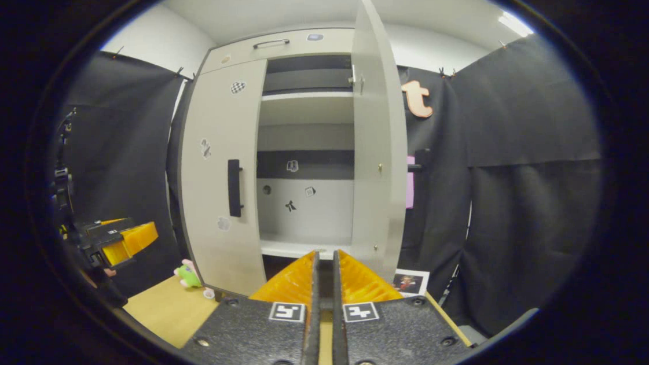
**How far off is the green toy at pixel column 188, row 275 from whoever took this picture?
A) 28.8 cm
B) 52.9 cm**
B)

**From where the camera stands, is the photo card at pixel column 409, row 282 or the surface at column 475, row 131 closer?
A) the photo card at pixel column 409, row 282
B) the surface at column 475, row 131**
A)

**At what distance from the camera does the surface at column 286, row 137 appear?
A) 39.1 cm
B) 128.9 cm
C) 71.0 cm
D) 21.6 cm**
C)

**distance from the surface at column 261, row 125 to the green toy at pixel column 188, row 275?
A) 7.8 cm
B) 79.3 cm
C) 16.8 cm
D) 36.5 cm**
B)

